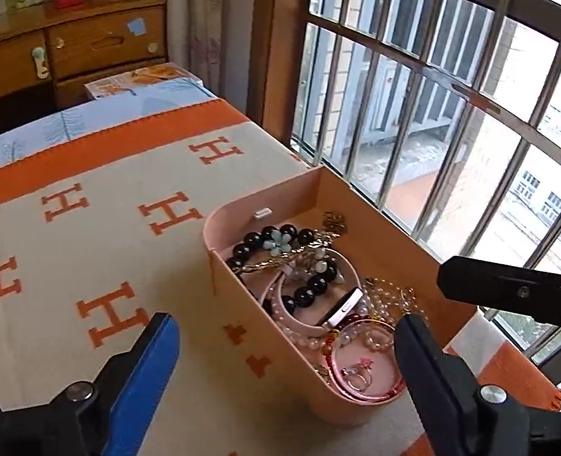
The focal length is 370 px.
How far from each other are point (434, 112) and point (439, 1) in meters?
0.212

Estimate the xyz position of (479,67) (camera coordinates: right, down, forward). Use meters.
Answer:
(0.322, -0.259, 0.485)

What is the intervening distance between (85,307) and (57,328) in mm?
28

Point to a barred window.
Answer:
(492,31)

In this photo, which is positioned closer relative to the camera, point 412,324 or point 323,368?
point 412,324

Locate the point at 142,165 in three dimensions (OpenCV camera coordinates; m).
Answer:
(-0.148, -0.066, 0.369)

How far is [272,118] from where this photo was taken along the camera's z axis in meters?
0.966

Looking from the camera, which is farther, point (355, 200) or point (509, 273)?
point (355, 200)

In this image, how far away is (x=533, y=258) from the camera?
0.509m

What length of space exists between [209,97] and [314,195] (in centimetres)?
26.9

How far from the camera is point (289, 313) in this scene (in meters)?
0.227

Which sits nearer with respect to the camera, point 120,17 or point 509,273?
point 509,273

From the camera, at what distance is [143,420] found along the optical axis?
7.9 cm

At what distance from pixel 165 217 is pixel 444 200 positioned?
1.788 feet

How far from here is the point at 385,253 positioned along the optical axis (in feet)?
0.931

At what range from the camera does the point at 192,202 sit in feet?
1.098

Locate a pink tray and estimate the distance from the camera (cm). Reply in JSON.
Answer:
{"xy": [260, 333], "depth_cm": 22.5}

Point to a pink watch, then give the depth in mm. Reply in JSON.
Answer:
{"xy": [332, 316], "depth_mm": 232}

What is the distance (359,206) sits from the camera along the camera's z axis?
29.2 centimetres

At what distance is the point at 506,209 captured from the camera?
54.0cm
